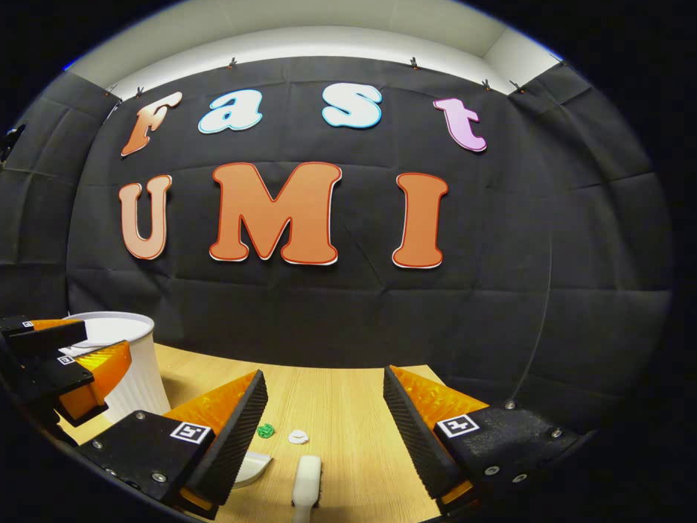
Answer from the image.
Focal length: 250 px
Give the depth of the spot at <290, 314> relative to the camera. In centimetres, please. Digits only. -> 57
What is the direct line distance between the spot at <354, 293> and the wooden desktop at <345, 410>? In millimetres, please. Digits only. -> 322
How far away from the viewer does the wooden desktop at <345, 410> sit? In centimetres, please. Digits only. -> 44
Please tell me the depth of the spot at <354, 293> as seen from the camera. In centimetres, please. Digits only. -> 58
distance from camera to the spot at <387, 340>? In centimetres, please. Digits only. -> 61
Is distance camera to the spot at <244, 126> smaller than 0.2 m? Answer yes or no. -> no
